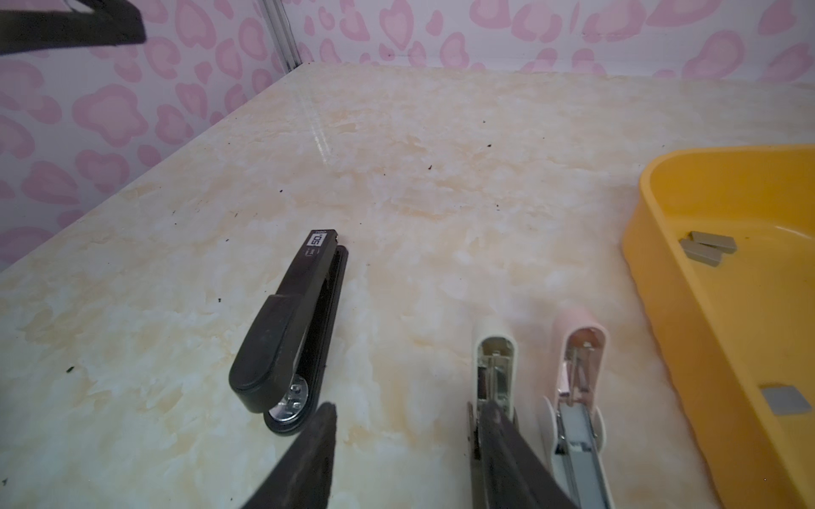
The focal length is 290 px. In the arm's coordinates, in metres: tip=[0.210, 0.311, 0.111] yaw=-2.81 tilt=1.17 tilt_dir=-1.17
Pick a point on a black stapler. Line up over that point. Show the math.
Black stapler: at (276, 373)
Spot straight below the gripper: (430, 460)
Offset right in the picture: about -0.081 m
Offset up in the picture: about 0.035 m
Picture right, in the arm's axes = (cos(yaw), sin(yaw)) = (cos(-2.81), sin(-2.81)) = (-0.946, -0.326)
Picture up, in the arm's axes = (-sin(yaw), cos(yaw)) = (0.326, -0.946)
Move = offset right * picture right + offset up * picture up = -0.081 * (-0.946, -0.326) + 0.035 * (0.326, -0.946) = (0.088, -0.007) m
New position = tip + move = (0.210, 0.311) + (0.088, -0.007) = (0.298, 0.304) m
Distance to move = sqrt(0.088^2 + (-0.007)^2) = 0.088 m
Lined up before the move (within 0.02 m)? 0.088 >= 0.02, so no
